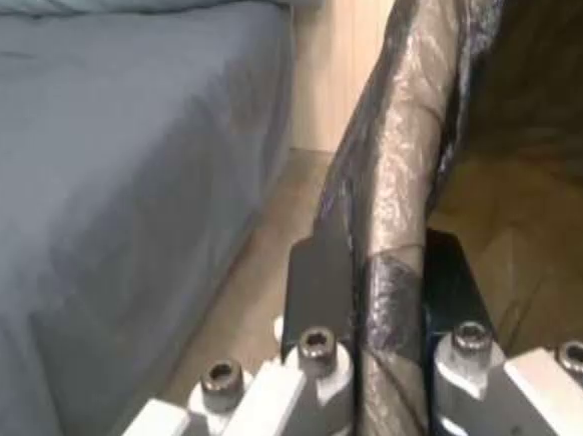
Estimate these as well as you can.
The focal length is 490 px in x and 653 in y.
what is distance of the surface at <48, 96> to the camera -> About 63.5 centimeters
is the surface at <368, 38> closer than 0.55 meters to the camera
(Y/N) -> N
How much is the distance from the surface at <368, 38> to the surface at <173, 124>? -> About 48.6 centimeters
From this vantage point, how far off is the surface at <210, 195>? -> About 64.5 centimeters
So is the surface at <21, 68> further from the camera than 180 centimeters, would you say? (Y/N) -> N
